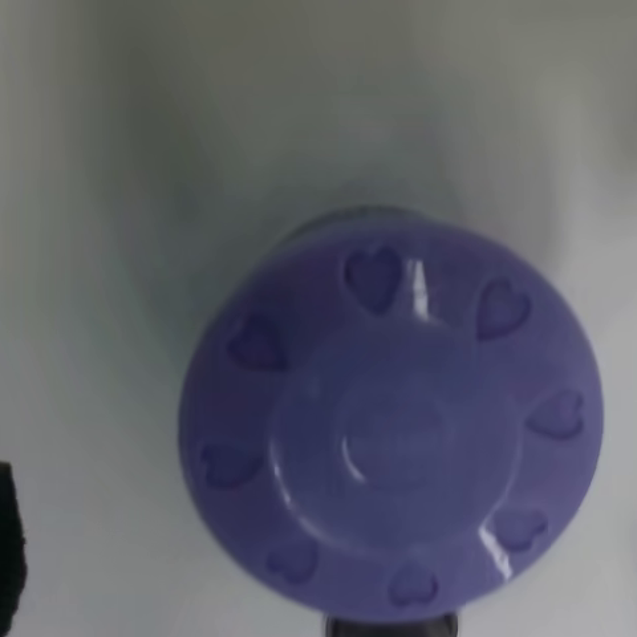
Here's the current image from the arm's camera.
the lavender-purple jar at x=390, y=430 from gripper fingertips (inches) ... 0.7
